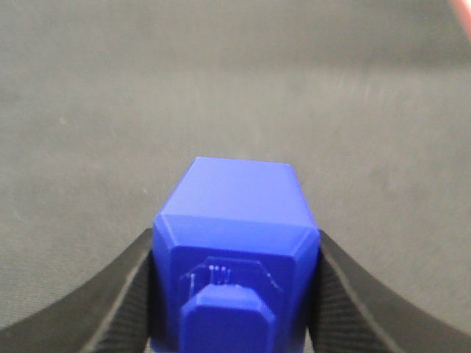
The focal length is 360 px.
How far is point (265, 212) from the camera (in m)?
0.107
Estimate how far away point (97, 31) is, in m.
0.663
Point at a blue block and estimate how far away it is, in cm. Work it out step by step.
Location: (236, 244)
Opposite edges: (153, 255), (316, 255)
Size in the image = 316 - 153 = 163 px
Real size ≈ 4.4 cm
Depth = focal length · real size / size in the image = 360 · 4.4 / 163 = 9.7 cm
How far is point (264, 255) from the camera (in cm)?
8.9
